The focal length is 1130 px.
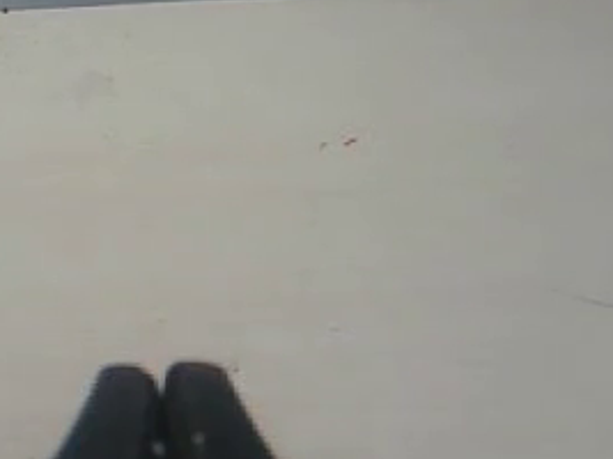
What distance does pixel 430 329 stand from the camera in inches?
17.60

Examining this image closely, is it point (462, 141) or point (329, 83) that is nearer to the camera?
point (462, 141)

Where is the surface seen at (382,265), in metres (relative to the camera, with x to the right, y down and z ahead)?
(0.031, 0.015, 0.479)

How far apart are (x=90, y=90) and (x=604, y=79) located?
0.274m

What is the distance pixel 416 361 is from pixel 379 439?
44 mm

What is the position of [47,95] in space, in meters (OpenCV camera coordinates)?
(-0.137, -0.071, 0.585)

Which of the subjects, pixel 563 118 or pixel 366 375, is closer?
pixel 366 375

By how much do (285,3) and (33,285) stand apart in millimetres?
304

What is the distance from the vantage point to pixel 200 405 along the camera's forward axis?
10.6cm

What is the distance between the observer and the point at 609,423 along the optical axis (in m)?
0.413

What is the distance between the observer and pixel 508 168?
546 mm

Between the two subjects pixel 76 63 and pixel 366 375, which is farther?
pixel 76 63

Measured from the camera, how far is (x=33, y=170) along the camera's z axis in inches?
20.64

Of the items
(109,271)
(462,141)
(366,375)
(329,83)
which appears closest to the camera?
(366,375)

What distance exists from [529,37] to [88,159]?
27.6 cm

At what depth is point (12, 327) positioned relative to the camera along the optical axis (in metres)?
0.433

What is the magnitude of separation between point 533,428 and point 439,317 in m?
0.062

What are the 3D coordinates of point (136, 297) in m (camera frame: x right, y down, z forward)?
(-0.068, 0.027, 0.452)

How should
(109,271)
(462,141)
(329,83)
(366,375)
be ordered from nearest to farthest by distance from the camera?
(366,375), (109,271), (462,141), (329,83)

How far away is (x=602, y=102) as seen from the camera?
23.74 inches

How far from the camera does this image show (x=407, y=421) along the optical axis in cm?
40.6

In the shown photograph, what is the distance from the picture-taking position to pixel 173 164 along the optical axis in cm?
53.6

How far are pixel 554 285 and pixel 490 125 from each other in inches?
5.10
